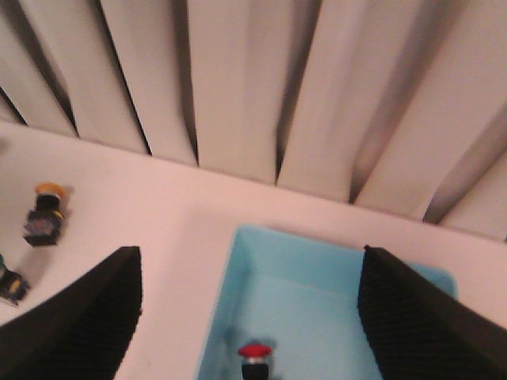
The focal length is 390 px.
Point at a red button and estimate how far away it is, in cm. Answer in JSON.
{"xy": [250, 350], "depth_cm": 41.8}
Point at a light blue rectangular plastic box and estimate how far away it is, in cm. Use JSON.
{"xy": [287, 297], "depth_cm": 49.3}
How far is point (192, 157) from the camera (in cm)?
60.6
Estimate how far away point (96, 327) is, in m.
0.09
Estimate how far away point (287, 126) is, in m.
0.51
